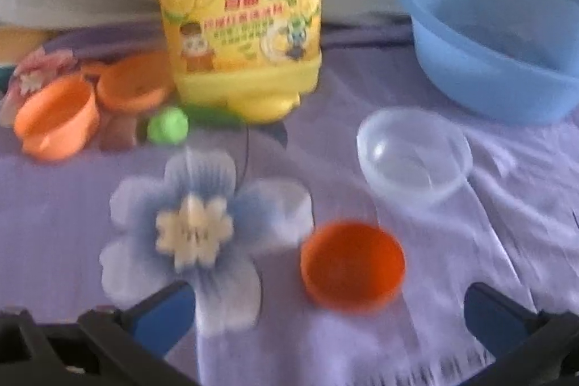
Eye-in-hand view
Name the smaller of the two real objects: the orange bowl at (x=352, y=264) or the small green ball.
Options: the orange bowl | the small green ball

the small green ball

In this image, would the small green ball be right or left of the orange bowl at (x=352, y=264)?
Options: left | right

left

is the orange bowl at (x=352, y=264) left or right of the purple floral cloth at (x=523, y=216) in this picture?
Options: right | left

left

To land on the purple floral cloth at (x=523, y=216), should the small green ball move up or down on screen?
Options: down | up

down

